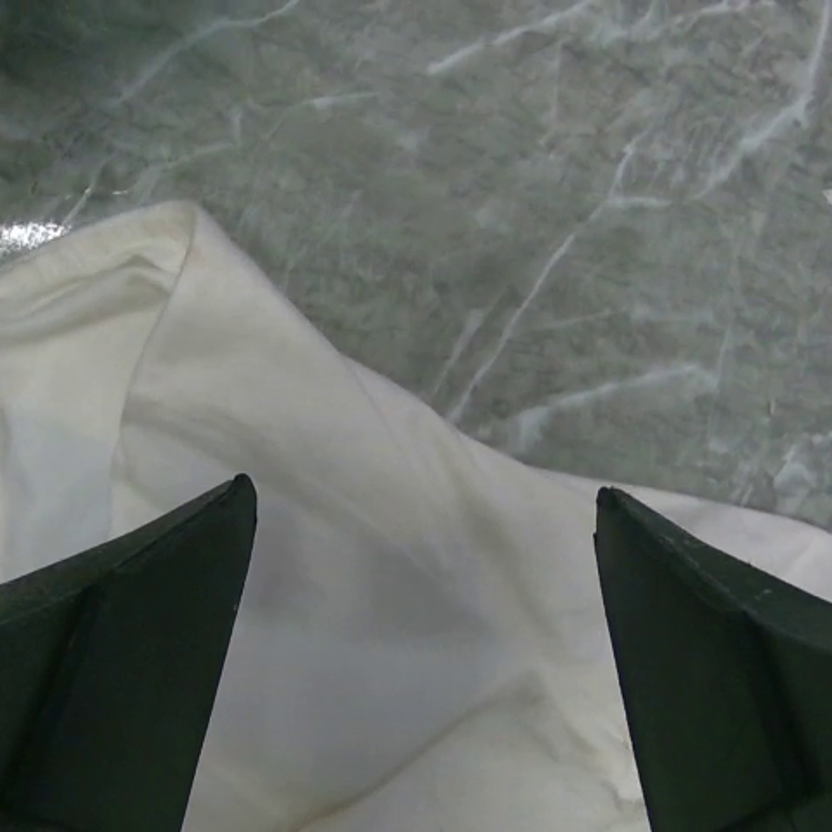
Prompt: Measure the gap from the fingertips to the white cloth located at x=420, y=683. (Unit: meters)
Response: Estimated at 0.121 m.

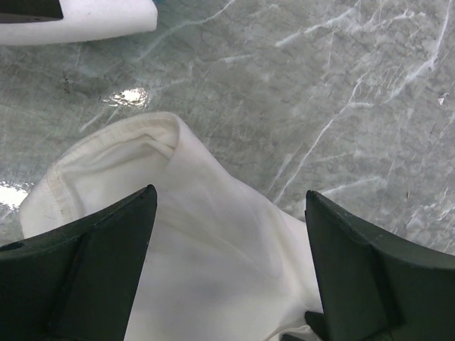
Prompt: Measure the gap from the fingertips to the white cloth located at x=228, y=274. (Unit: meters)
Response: Estimated at 0.104 m.

